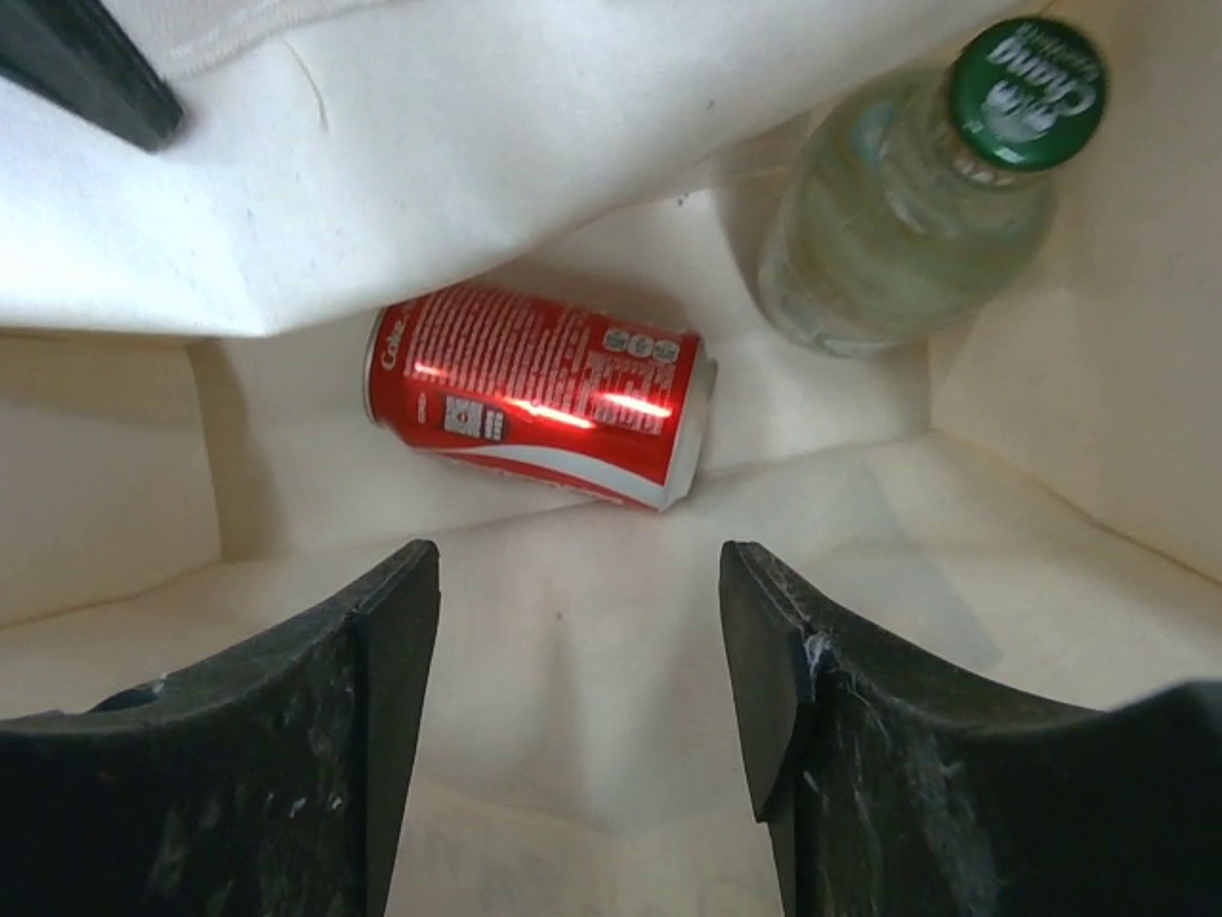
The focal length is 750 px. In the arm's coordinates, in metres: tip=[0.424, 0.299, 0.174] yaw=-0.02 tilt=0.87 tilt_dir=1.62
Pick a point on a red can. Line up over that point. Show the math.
Red can: at (558, 392)
Going straight down, the gripper lands at: (620, 504)
Error right in the image ≈ -0.018 m
Error up in the image ≈ 0.040 m
Image right, in the arm's axes = (cos(yaw), sin(yaw)) = (cos(-0.02), sin(-0.02)) = (1.000, -0.020)
Image up, in the arm's axes = (-sin(yaw), cos(yaw)) = (0.020, 1.000)
Move = error right × image right + error up × image up = -0.018 × (1.000, -0.020) + 0.040 × (0.020, 1.000) = (-0.017, 0.040) m
Target = tip + move = (0.424, 0.299) + (-0.017, 0.040) = (0.407, 0.339) m
Distance to move = √((-0.017)² + 0.040²) = 0.043 m
Lined up already (within 0.02 m)? 0.043 ≥ 0.02, so no
